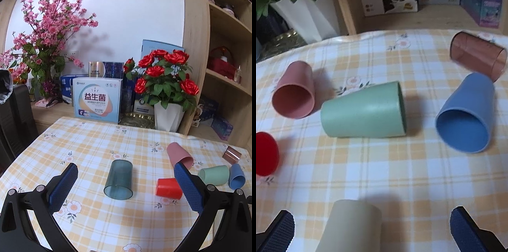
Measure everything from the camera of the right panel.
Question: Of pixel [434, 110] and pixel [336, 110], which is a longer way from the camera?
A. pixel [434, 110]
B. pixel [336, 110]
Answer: A

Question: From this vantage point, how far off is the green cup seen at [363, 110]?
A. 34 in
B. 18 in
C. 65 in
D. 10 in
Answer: D

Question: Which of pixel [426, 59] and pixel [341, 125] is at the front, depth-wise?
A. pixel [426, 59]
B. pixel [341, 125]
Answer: B

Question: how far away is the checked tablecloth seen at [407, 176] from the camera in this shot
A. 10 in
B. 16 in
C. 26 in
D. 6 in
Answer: A

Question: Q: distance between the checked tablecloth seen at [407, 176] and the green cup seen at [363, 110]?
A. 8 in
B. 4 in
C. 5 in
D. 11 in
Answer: B

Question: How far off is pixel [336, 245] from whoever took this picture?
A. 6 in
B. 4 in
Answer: A

